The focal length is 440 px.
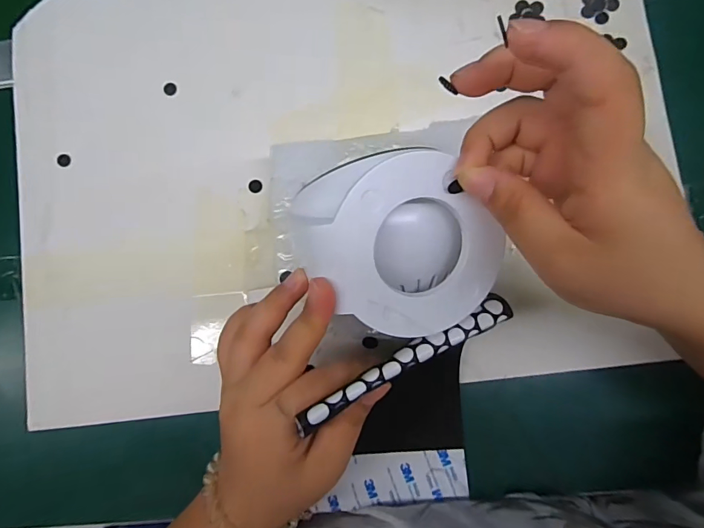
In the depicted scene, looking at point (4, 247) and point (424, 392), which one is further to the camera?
point (4, 247)

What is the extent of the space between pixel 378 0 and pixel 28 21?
28.7 cm

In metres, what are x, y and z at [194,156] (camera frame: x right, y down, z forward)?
(-0.125, -0.085, 0.350)

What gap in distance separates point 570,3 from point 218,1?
272 mm

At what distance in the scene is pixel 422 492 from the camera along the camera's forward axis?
301 millimetres

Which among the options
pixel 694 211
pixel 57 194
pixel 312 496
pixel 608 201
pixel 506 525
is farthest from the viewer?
pixel 57 194

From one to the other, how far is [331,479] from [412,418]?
88 millimetres

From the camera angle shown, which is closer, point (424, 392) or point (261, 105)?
point (424, 392)

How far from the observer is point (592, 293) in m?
0.17

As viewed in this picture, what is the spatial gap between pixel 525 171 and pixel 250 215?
0.665ft

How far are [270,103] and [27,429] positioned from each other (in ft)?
1.02

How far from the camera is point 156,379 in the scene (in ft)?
1.11

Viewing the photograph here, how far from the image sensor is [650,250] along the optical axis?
16.3cm

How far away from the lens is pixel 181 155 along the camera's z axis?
35.1 cm

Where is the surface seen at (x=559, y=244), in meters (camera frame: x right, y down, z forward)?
(0.081, -0.008, 0.170)

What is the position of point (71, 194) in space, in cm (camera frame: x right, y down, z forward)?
(-22.2, -5.5, 34.7)

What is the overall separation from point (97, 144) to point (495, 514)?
0.39 m

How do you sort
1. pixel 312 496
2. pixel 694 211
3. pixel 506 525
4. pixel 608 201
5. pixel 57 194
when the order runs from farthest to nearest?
pixel 57 194
pixel 694 211
pixel 506 525
pixel 312 496
pixel 608 201

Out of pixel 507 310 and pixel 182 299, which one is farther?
pixel 182 299

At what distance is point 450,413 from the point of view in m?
0.30

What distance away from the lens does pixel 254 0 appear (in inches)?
13.78

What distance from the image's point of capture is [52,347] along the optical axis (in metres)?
0.34

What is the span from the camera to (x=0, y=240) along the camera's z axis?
349mm
